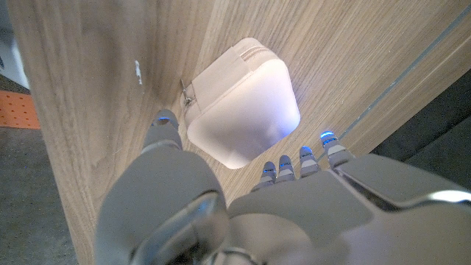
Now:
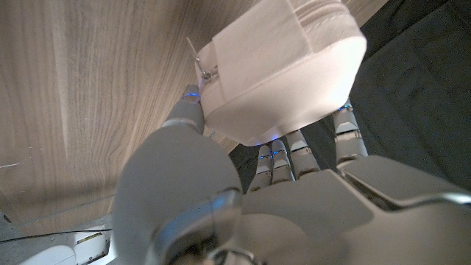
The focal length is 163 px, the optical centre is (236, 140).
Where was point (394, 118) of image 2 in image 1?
out of view
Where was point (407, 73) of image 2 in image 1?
out of view
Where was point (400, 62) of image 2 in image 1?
out of view
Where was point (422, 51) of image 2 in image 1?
out of view
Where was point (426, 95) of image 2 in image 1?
out of view
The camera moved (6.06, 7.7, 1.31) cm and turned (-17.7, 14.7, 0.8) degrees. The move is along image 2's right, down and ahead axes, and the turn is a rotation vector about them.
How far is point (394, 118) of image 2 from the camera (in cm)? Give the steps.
In image 1: out of view, so can't triangulate
Estimated depth ≈ 53.9 cm
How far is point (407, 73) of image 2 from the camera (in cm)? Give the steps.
In image 1: out of view, so can't triangulate
Estimated depth ≈ 50.1 cm
